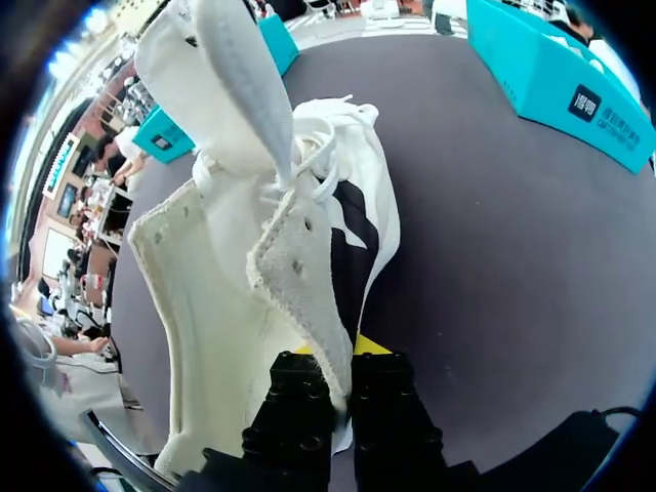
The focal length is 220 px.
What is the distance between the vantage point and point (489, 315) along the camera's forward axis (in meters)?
0.143

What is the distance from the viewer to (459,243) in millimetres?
167

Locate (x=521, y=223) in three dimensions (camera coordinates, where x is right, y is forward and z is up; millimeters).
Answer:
(168, 151, 27)

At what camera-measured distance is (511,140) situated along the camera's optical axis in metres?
0.170

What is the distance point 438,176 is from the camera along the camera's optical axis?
18.7 cm

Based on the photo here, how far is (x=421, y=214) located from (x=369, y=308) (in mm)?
94

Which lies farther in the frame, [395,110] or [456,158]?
[395,110]

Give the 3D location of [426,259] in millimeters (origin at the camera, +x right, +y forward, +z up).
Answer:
(71, 172, -6)

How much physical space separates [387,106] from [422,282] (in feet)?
0.729

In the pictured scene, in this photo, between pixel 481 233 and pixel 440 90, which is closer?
pixel 481 233

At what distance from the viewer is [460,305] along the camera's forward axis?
0.504 feet

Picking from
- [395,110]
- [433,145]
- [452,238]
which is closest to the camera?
[452,238]

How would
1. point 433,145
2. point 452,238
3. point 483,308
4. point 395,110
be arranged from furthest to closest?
point 395,110
point 433,145
point 452,238
point 483,308

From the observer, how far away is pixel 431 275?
0.168 m

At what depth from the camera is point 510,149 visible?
6.64 inches

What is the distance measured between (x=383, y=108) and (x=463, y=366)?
297mm

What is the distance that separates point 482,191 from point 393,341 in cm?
16.1

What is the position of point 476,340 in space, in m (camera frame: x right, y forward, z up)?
(0.109, 0.141, -0.073)

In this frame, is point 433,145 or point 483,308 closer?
point 483,308

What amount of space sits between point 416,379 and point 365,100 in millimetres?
327

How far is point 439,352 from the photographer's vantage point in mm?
149

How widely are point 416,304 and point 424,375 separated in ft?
0.201

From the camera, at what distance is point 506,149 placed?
0.170 meters
